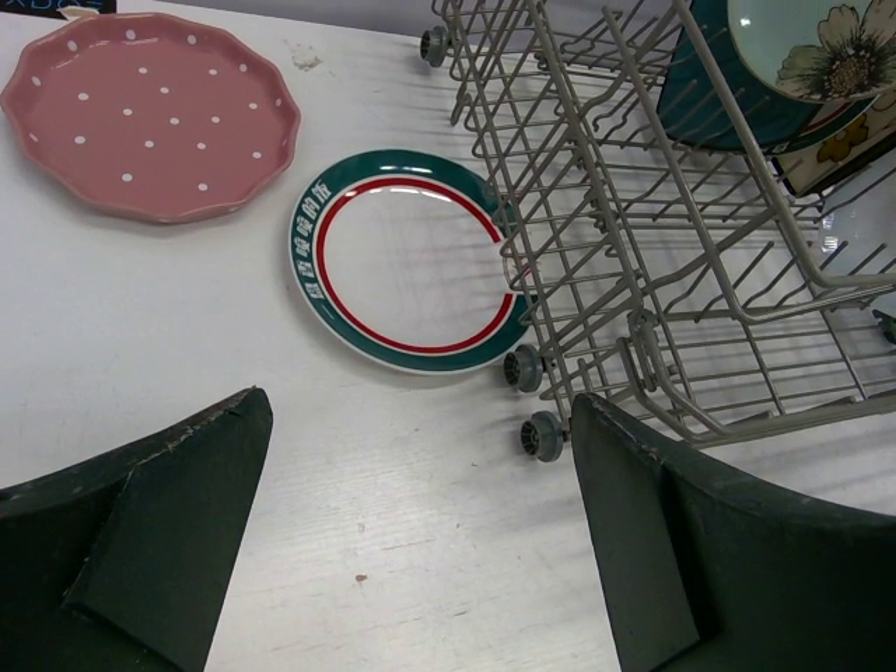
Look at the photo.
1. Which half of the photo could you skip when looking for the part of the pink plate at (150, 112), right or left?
right
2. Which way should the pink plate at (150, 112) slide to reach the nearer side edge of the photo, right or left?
left
